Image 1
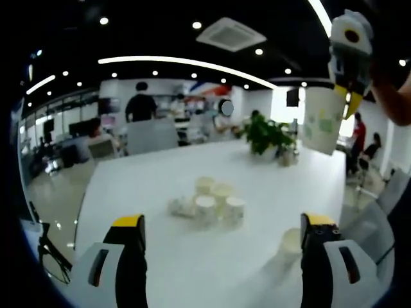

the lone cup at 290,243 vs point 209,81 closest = the lone cup at 290,243
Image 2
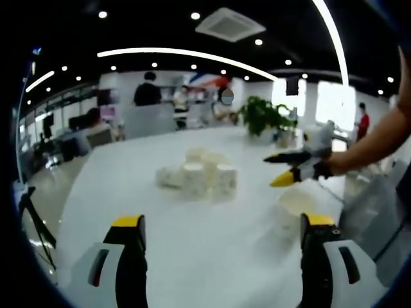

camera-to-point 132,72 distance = 130 in
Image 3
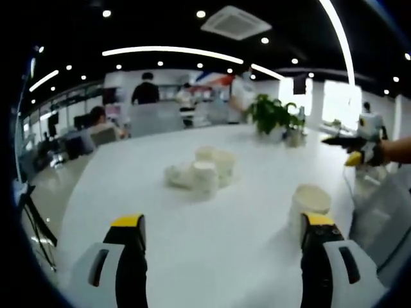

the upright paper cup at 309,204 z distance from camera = 6 in
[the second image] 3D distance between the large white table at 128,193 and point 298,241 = 18 in
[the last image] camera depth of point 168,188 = 14 in
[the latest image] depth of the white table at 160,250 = 7 in
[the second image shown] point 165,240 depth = 8 in
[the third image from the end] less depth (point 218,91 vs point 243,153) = point 243,153
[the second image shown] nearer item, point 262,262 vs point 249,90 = point 262,262
